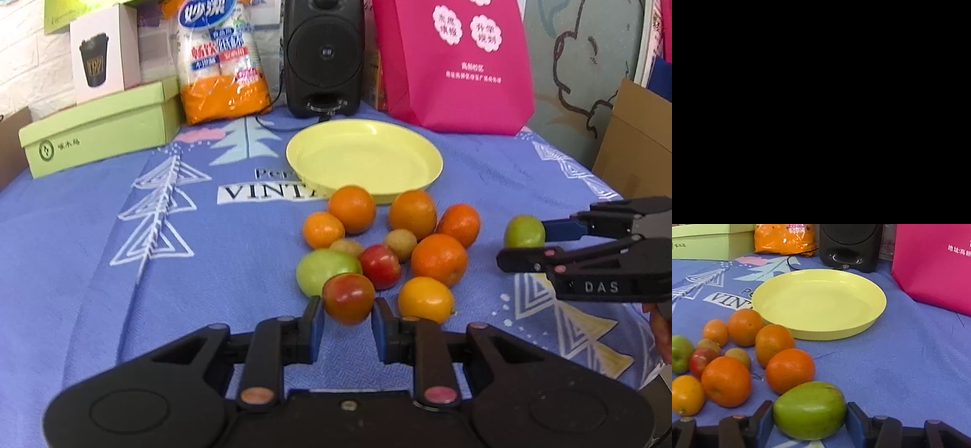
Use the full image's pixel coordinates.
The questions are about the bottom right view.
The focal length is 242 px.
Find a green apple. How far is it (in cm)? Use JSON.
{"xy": [677, 352], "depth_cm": 20.8}
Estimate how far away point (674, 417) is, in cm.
17.6
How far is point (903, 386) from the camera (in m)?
0.213
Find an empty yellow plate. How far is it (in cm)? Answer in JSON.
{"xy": [819, 301], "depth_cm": 34.3}
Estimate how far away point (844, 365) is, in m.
0.239
